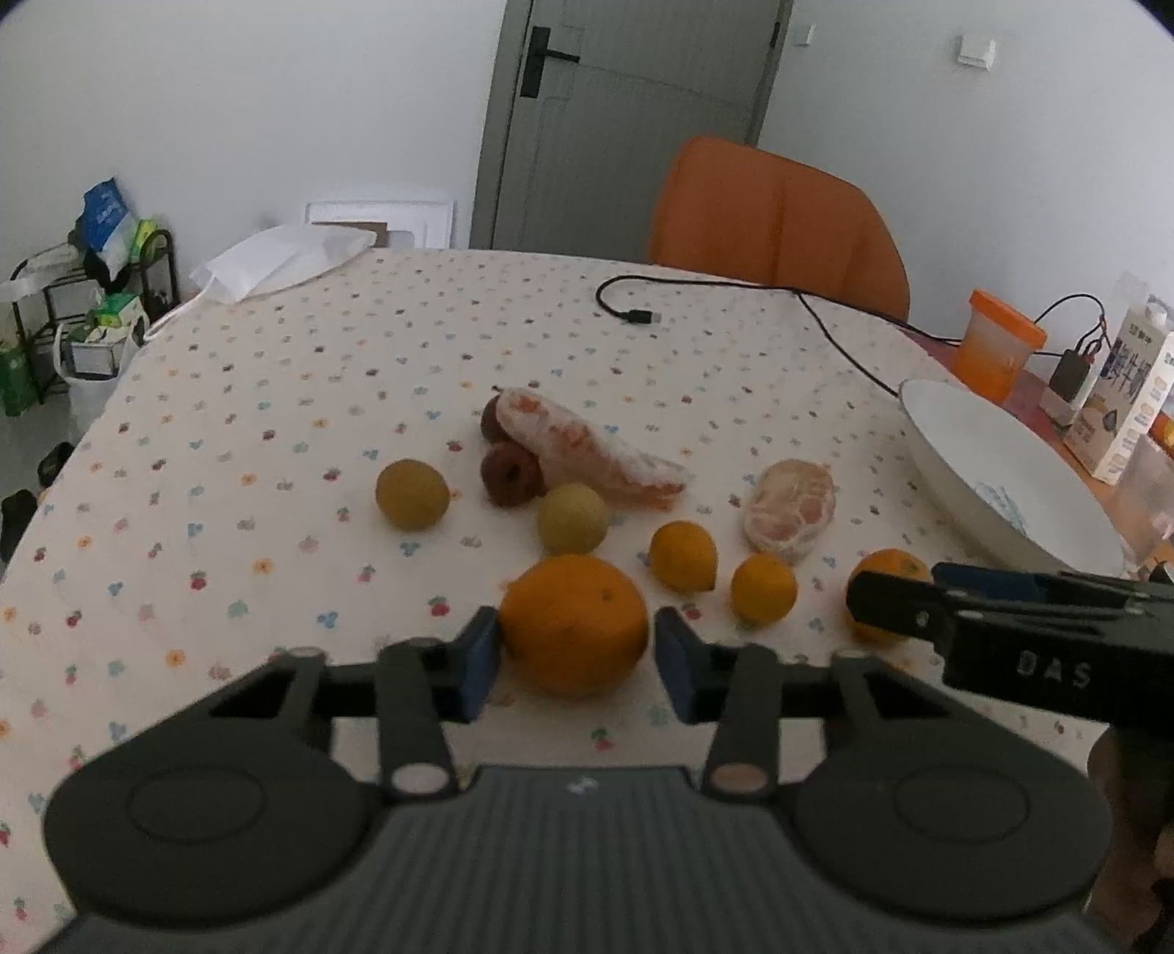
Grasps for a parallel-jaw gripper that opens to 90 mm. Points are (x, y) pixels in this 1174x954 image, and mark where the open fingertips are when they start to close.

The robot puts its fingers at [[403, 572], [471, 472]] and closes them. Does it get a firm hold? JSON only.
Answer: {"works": false, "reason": "blocked"}

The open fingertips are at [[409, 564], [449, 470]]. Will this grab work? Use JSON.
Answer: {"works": true}

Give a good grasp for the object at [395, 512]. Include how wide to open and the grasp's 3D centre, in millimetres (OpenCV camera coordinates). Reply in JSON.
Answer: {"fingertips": [[375, 562], [444, 464]], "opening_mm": 58, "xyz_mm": [-62, 7, 195]}

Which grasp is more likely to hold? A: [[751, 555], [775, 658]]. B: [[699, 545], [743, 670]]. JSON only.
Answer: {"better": "A", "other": "slips"}

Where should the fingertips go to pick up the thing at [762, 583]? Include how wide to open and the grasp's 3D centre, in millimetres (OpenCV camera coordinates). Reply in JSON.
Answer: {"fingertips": [[734, 546], [780, 667]], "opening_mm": 57, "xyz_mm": [64, 42, 191]}

